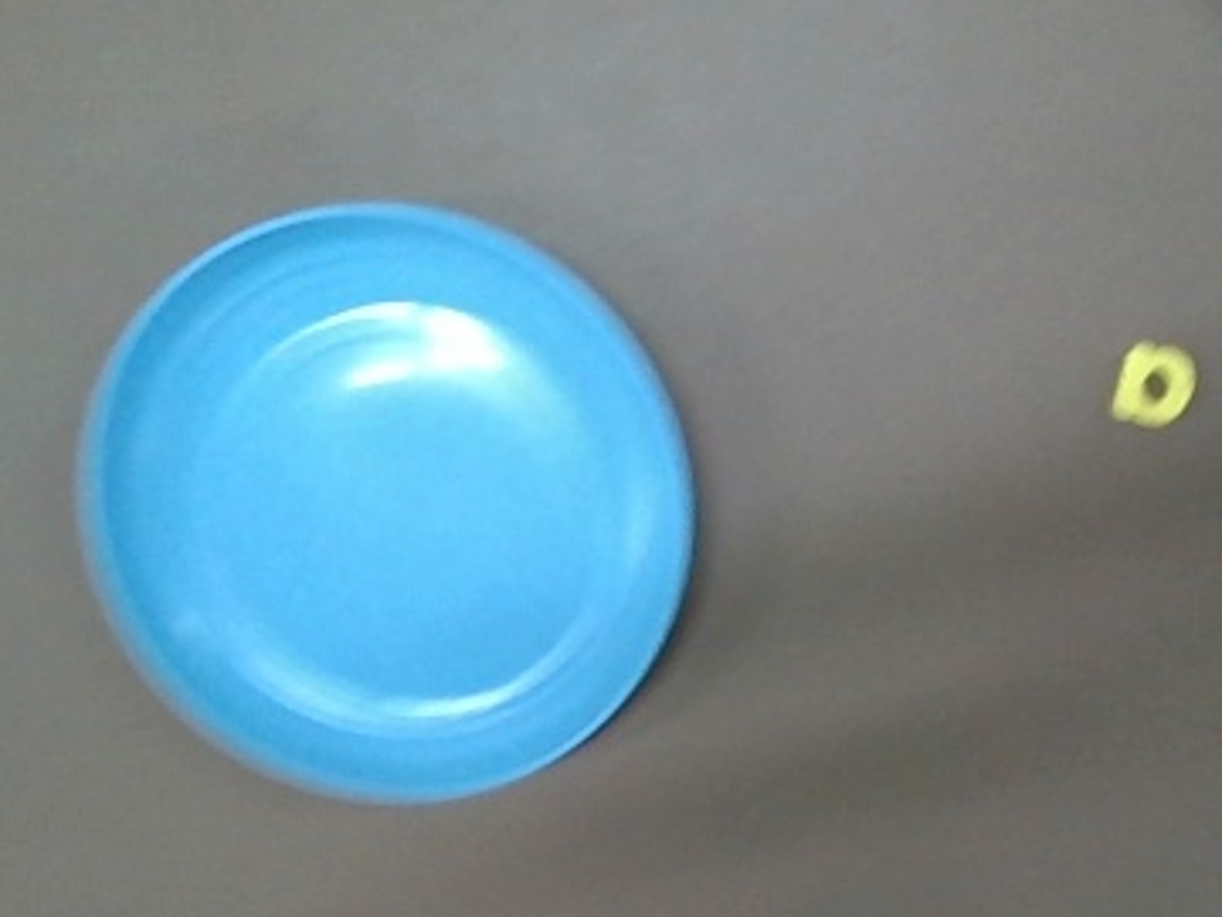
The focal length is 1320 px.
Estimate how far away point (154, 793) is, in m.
0.480
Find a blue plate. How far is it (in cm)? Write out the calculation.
Location: (392, 521)
Edge pixels: (167, 284), (604, 721)
Size in pixels = √((604 - 167)² + (721 - 284)²) = 618 px
Physical size ≈ 19.9 cm
Distance = focal length × physical size / size in pixels = 1320 × 19.9 / 618 = 42.5 cm
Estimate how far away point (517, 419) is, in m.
0.448
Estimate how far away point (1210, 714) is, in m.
0.495
